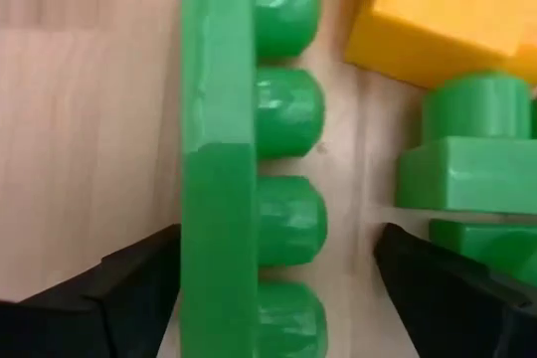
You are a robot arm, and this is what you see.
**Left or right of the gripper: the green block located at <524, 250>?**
Right, I think.

